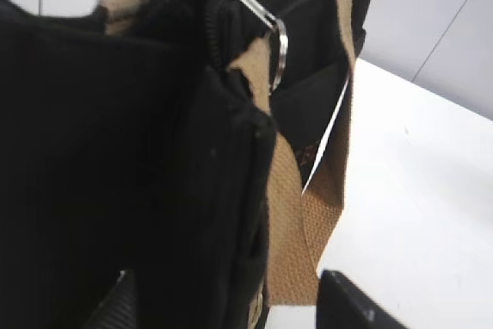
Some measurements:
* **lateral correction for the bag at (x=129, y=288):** left
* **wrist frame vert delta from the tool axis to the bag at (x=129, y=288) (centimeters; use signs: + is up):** 0.9
